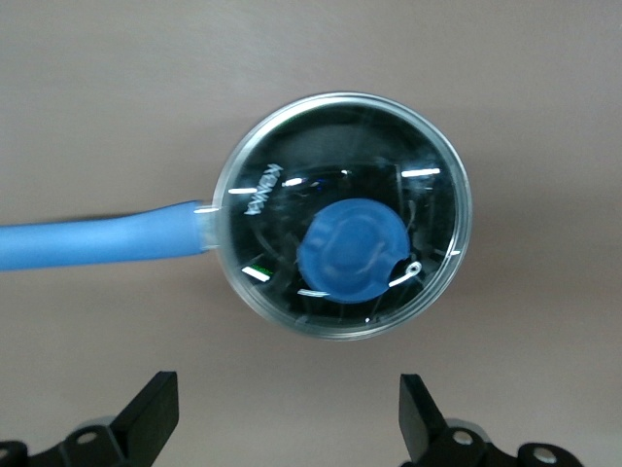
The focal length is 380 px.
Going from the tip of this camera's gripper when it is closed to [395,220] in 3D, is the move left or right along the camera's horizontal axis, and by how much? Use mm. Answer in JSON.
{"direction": "right", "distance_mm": 56}

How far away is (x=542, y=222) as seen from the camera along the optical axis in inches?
13.69

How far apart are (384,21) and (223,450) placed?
455 mm

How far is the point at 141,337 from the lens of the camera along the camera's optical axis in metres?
0.370

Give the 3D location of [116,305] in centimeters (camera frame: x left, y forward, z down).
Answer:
(18.9, 35.8, 6.4)

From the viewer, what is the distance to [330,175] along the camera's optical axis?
240 mm

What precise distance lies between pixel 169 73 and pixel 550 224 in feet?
1.175

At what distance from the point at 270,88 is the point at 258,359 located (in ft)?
0.847

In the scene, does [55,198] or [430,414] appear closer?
[430,414]

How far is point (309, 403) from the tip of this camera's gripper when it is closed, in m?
0.266

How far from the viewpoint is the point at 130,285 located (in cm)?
35.2

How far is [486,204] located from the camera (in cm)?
34.0

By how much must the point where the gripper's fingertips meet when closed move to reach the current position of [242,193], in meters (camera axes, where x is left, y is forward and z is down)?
(0.036, 0.077, -0.091)

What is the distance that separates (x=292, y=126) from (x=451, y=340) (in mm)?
278

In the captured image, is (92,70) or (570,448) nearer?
(92,70)

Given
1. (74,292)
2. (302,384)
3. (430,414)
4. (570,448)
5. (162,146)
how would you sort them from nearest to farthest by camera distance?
(430,414) < (162,146) < (74,292) < (302,384) < (570,448)

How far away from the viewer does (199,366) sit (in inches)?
15.10

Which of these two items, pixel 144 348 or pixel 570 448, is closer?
pixel 144 348

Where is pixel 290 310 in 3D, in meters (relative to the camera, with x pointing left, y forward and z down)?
(0.017, 0.271, 0.052)

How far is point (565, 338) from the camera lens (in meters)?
0.389

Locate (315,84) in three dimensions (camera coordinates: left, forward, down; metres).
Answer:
(-0.001, 0.302, -0.123)

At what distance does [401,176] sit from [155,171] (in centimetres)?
20.7

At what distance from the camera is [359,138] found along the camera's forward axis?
23.8 cm

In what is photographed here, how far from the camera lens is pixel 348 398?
40.4cm

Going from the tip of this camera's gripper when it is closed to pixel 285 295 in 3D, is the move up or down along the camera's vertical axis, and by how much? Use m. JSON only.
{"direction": "up", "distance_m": 0.022}

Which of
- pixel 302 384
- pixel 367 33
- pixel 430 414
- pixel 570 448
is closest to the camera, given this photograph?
pixel 430 414

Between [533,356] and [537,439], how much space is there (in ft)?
0.379
